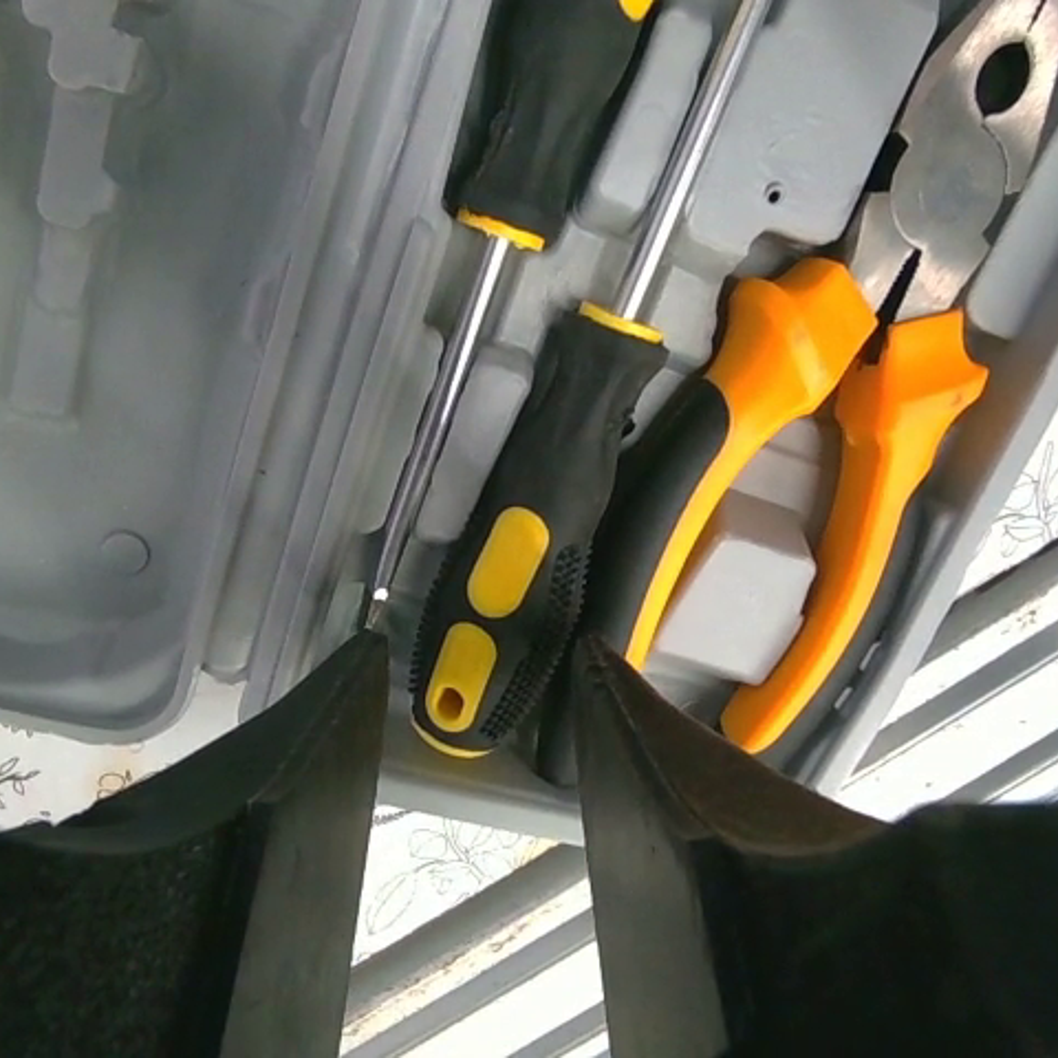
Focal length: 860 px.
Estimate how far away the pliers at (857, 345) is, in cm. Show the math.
Real size ≈ 4.5 cm
Edge pixels: (738, 283), (968, 404)
Size in the image = sqrt((968 - 738)^2 + (404 - 283)^2) = 260 px
Distance = focal length * real size / size in the image = 860 * 4.5 / 260 = 14.9 cm
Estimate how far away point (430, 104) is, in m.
0.12
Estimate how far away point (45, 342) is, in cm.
14.1
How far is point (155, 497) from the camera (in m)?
0.16
